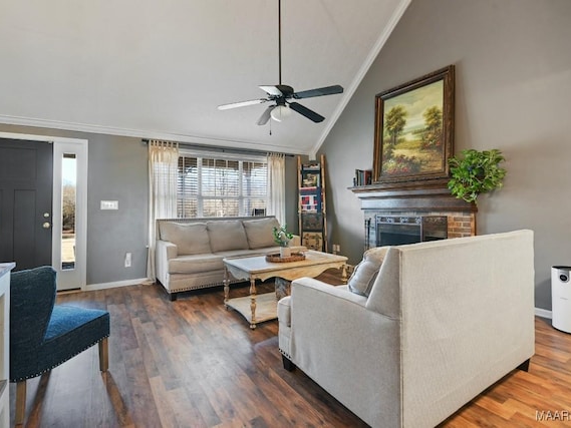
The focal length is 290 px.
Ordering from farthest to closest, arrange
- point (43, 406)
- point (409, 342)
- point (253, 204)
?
point (253, 204), point (43, 406), point (409, 342)

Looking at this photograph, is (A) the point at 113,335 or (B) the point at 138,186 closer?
(A) the point at 113,335

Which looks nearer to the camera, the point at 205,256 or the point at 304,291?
the point at 304,291

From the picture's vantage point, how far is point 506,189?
10.8 ft

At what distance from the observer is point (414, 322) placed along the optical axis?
4.19ft

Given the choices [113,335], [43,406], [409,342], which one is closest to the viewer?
[409,342]

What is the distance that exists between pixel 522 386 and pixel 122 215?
479 centimetres

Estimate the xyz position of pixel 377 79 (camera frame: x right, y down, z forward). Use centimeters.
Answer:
(148, -217, 473)

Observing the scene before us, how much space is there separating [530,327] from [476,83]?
286 centimetres

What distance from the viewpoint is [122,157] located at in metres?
4.35

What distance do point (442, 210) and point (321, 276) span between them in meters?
2.08

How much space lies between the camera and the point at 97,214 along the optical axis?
13.6 feet

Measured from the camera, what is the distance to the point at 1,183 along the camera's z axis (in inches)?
142

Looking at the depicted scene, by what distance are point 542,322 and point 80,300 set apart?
5.20 m

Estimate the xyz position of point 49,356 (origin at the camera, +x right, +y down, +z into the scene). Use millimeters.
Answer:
(-1336, 806, 1612)

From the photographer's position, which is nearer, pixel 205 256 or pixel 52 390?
pixel 52 390

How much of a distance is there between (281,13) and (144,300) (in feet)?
13.0

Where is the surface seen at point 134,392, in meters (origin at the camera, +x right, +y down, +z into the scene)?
(-0.95, 1.13, 1.81)

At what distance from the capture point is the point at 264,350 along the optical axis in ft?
7.79

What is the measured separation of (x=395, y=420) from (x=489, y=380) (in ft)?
2.70

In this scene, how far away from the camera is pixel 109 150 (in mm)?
4255

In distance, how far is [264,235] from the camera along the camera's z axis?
4.85m

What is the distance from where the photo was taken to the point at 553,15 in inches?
115
